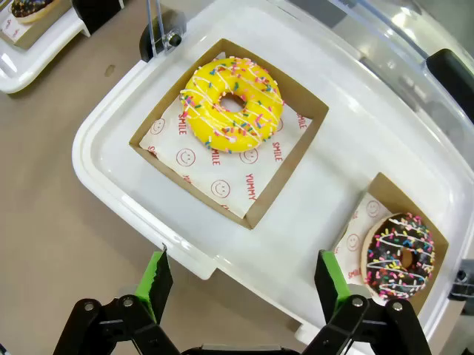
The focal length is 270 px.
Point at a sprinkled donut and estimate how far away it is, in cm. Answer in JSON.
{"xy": [401, 234], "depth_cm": 22.9}
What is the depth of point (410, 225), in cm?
23.3
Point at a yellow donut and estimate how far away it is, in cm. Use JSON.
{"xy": [231, 132], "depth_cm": 22.6}
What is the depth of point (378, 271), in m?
0.225
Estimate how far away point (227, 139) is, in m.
0.228
